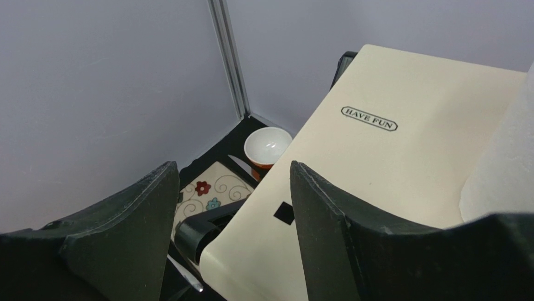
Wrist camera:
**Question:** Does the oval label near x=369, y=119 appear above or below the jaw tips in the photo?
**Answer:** above

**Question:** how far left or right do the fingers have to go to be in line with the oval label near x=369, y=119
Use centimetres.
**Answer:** 10.2 cm right

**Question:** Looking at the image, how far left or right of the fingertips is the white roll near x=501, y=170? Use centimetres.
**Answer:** 11.9 cm right

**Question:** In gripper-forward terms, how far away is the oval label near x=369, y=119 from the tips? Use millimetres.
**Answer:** roughly 69 mm

